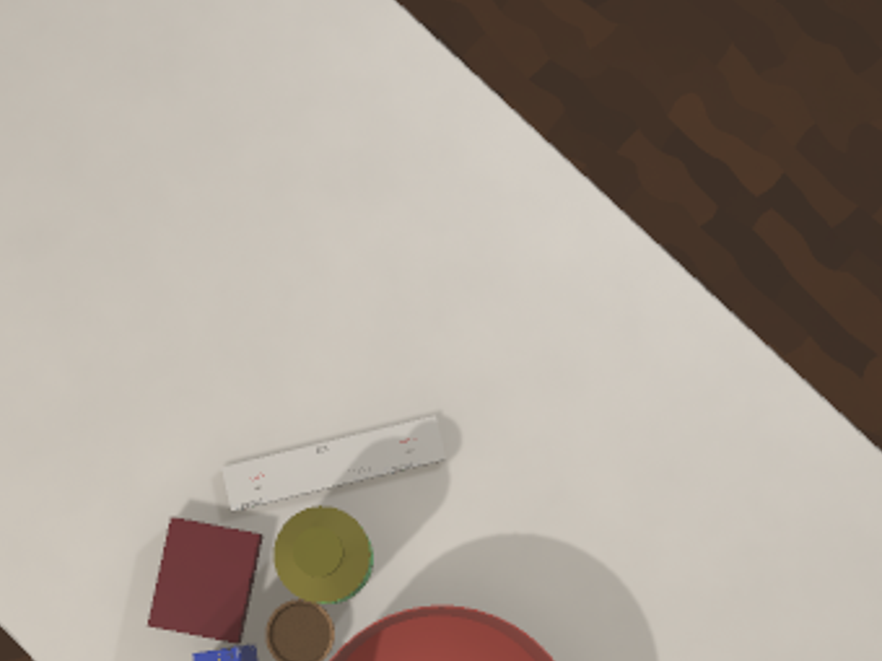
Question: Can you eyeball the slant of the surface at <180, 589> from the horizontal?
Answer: 0 deg

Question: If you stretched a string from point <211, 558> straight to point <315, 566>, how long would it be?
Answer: 137 millimetres

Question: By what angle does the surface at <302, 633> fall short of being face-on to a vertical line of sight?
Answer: 0 deg

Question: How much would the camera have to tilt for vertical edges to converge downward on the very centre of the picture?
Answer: 10 deg

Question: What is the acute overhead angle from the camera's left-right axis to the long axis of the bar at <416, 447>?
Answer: 14 deg

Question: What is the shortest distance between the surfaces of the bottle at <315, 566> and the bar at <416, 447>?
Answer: 17 millimetres

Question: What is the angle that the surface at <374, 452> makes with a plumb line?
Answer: 90 deg

